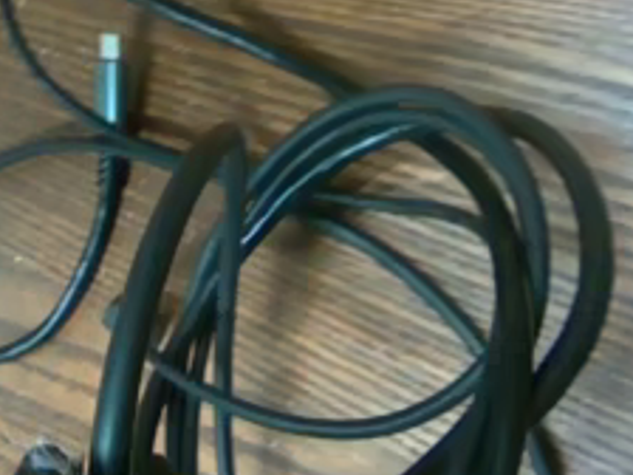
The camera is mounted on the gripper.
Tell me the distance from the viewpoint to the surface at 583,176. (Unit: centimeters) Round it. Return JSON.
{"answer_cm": 19}

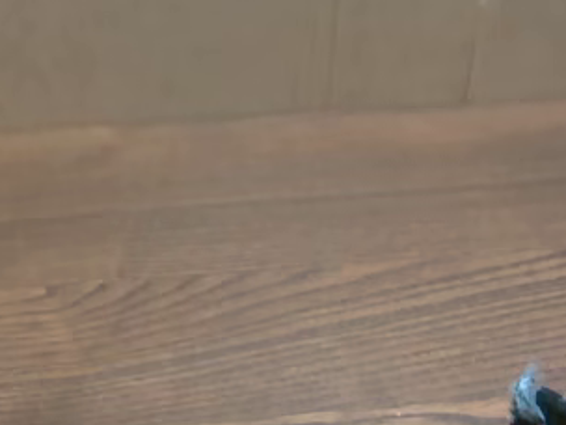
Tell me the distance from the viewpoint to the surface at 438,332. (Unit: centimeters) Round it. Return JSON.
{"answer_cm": 37}

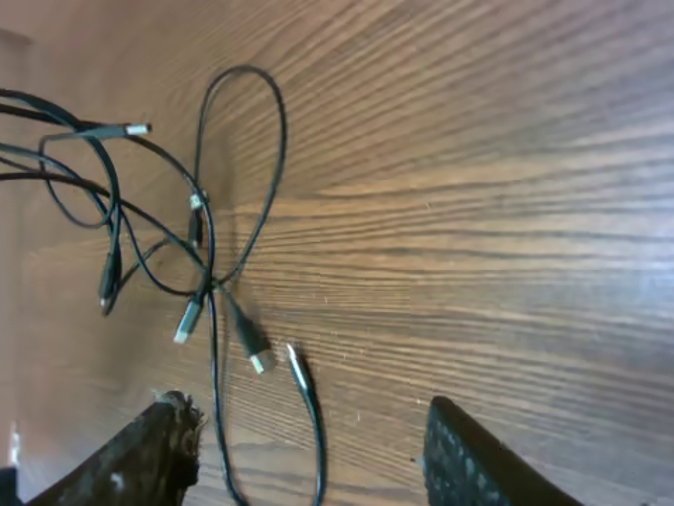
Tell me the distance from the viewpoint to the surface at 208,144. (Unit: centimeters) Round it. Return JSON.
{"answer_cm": 37}

